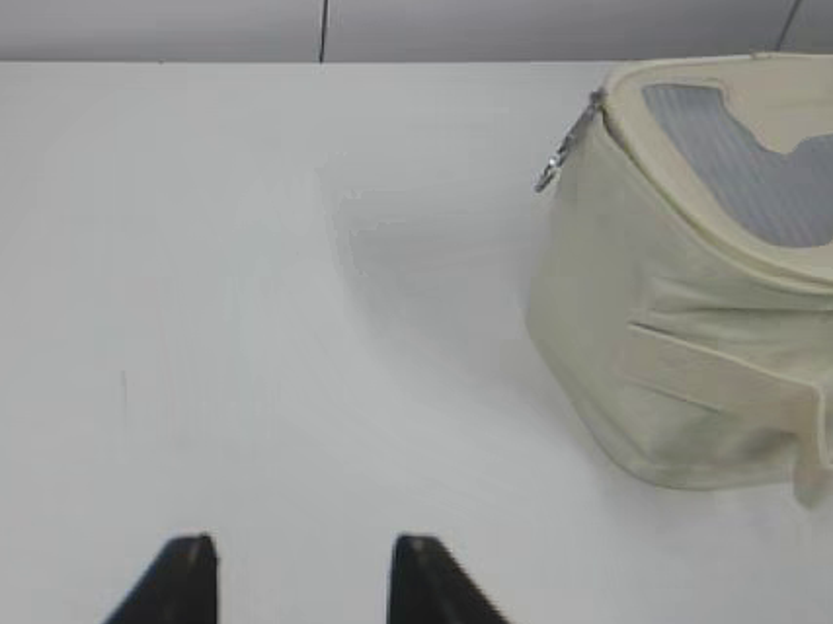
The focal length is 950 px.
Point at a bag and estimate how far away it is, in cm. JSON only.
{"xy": [716, 303], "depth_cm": 34.6}
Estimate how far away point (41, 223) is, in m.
0.518
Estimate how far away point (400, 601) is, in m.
0.104
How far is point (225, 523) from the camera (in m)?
0.390
